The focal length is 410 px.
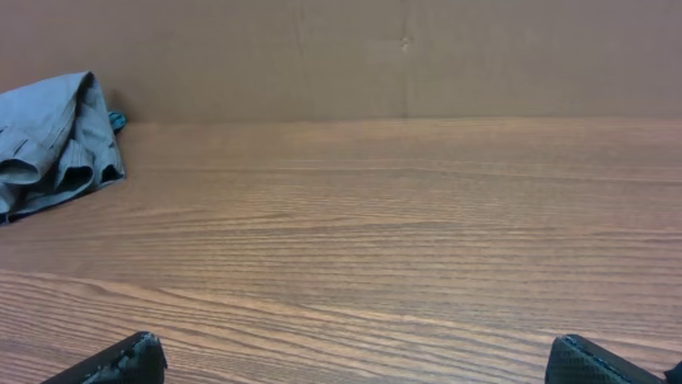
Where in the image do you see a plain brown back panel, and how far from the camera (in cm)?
(526,41), 52.0 cm

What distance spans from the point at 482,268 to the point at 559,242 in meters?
0.077

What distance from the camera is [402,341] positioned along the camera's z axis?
0.953ft

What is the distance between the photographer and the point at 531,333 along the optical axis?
0.280 metres

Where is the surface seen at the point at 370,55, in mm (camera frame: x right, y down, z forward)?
(43, -192, 583)

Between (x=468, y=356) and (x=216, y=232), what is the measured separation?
0.282 metres

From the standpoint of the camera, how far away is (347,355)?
0.288 meters

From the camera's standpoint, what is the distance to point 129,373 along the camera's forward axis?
0.082m

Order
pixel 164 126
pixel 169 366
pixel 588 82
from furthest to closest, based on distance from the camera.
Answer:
pixel 164 126 > pixel 588 82 > pixel 169 366

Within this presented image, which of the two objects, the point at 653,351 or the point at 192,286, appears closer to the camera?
the point at 653,351

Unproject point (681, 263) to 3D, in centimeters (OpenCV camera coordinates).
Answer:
(27.0, 5.7, 31.3)

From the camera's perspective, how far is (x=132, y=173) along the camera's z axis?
58.5 centimetres

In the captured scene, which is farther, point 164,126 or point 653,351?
point 164,126

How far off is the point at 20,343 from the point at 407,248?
33.3cm

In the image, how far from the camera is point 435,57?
1.844 feet

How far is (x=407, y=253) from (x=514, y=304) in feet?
0.330

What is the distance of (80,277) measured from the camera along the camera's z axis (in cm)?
40.3

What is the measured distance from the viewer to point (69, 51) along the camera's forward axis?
0.716m
